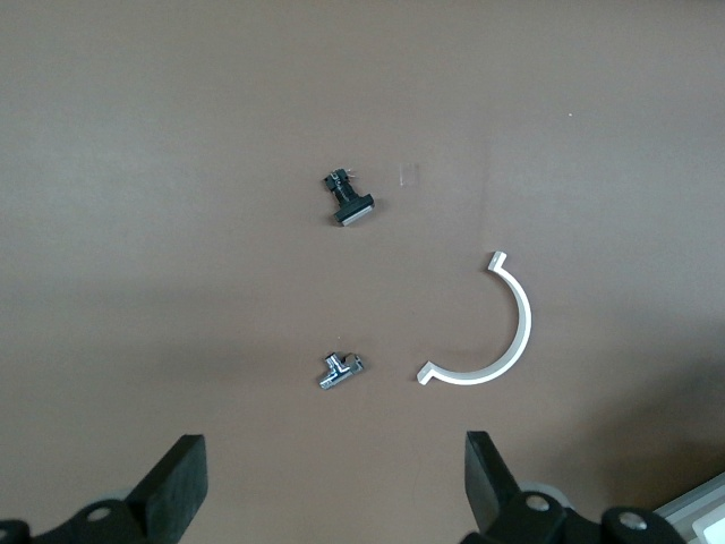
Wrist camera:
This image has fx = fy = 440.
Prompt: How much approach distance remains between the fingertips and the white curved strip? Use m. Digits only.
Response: 0.387

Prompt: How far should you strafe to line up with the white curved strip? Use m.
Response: right: 0.094

